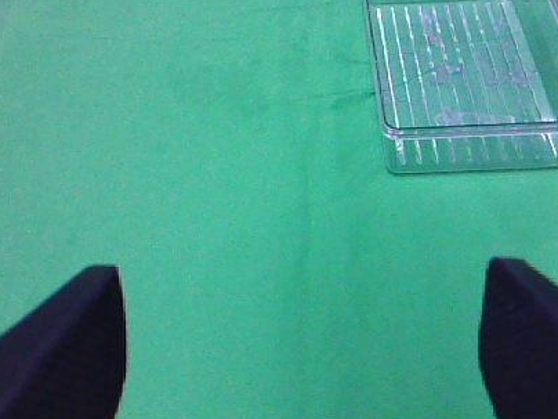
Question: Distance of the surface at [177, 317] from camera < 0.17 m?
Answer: No

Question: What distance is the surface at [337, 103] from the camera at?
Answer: Approximately 47.8 cm

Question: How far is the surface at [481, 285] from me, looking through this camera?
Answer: Approximately 39.3 cm

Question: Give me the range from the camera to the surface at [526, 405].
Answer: Approximately 10.4 cm

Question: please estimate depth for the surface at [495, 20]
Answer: Approximately 51.7 cm

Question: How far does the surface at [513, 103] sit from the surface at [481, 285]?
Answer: Approximately 14.7 cm

